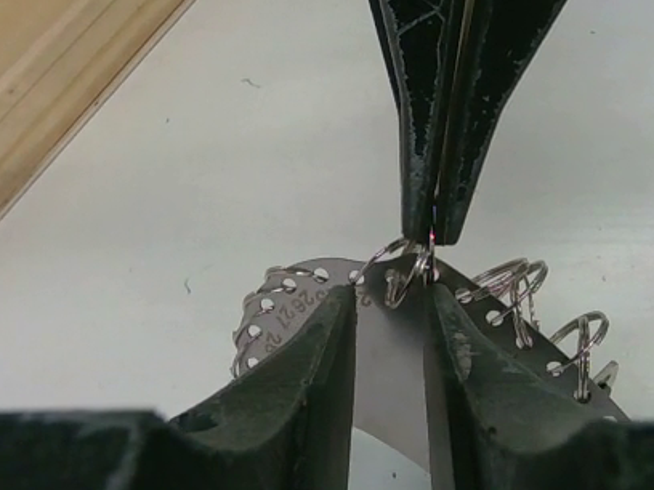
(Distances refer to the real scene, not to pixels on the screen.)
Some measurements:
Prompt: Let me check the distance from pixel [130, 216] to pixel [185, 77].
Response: That's roughly 4.1 inches.

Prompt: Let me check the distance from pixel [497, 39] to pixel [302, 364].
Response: That's roughly 2.4 inches.

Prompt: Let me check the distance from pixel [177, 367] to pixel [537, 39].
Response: That's roughly 9.7 inches.

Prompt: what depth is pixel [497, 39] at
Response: 3.8 inches from the camera.

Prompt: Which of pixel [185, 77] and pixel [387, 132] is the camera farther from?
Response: Pixel [185, 77] is the more distant one.

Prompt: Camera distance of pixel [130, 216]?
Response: It's 14.4 inches away.

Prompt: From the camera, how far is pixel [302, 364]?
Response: I'd estimate 3.8 inches.

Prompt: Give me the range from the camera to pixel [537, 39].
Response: Around 3.8 inches.

